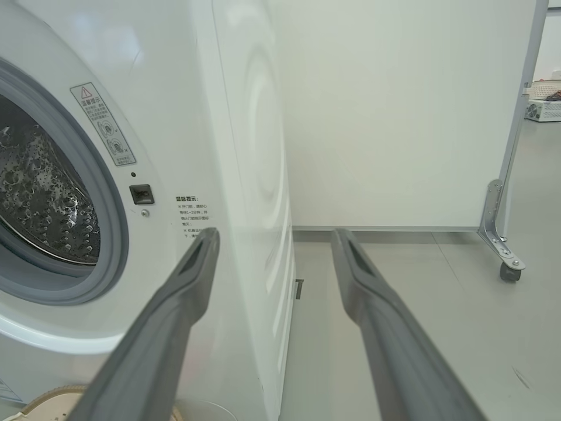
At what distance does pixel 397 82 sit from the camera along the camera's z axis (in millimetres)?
768

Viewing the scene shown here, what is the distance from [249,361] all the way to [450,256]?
0.769 m

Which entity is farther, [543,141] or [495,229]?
[543,141]

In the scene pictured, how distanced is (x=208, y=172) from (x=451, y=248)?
90.8cm

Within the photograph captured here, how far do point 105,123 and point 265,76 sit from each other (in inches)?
10.18

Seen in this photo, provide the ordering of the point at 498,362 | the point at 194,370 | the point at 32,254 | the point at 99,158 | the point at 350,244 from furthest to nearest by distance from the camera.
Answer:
the point at 498,362 → the point at 32,254 → the point at 194,370 → the point at 99,158 → the point at 350,244

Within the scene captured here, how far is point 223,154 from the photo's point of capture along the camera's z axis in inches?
10.03

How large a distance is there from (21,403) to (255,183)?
670 millimetres

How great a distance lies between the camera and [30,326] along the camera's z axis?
395 millimetres

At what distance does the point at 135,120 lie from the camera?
23.5 cm

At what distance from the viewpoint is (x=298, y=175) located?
897mm

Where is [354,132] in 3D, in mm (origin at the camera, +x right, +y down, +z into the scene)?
(202, -215, 829)

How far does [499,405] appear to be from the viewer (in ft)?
1.613

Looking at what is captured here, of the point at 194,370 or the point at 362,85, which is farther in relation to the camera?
the point at 362,85

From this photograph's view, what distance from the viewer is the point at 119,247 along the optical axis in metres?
0.311

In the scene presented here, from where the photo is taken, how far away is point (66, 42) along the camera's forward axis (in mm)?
221

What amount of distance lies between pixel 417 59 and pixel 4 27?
79.4cm

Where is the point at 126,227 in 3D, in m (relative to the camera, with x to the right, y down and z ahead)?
(-0.168, 0.019, 0.301)

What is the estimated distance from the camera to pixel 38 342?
38.7 centimetres

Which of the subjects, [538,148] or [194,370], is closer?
[194,370]

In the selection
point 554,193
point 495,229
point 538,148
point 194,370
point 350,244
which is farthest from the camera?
point 538,148

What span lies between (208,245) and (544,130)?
3.027 metres

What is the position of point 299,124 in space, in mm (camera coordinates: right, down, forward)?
(50, -242, 837)
